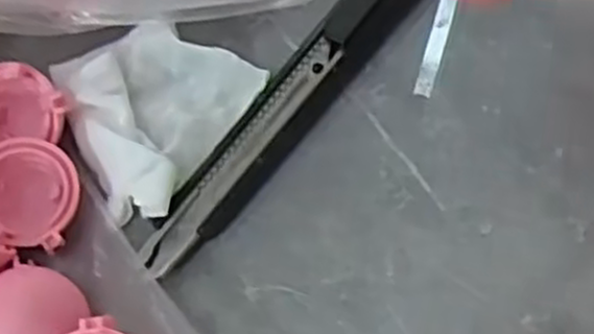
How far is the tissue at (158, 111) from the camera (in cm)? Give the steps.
Edge pixels: (82, 156), (267, 70)
Actual span ≈ 5.7 cm
Apparent span = √((267 - 82)² + (156 - 70)²) = 204 px
Focal length ≈ 810 px
Distance = focal length · actual span / apparent span = 810 · 5.7 / 204 = 22.6 cm
